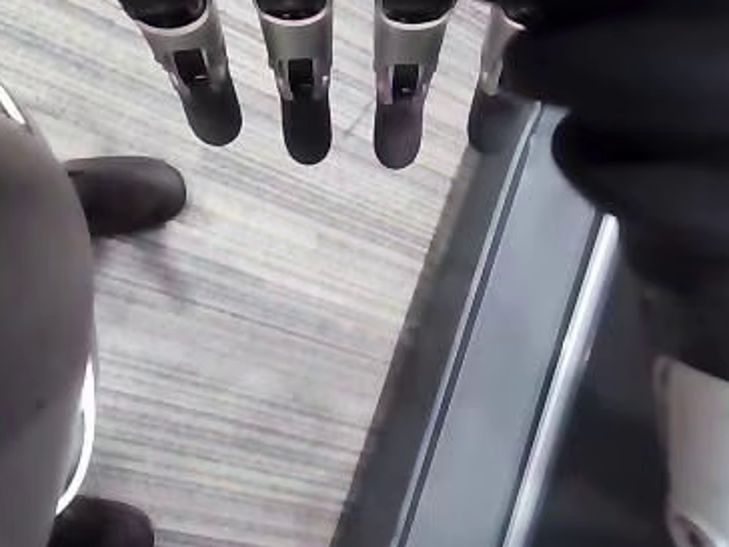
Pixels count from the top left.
Question: the depth at the spot at [259, 419] (m)? Round it.
Answer: 0.58

Question: Which object, the spot at [373, 375] or the spot at [307, 49], has more distance to the camera?
Answer: spot at [373, 375]

Question: How much distance separates the camera from the spot at [213, 423] (m)? Round it.
Answer: 0.57

Question: Estimate the camera's range to the spot at [385, 215]. (in m) Round it.
Answer: 0.61

Question: From this vantage point, how far off is the spot at [291, 97] (m)? Round it.
Answer: 0.17

Question: Please compute the straight-line distance between the spot at [291, 97] and the spot at [373, 375]. (in m) Round it.
Answer: 0.48

Question: Give me the depth of the spot at [249, 331]. (in m) Round it.
Answer: 0.58

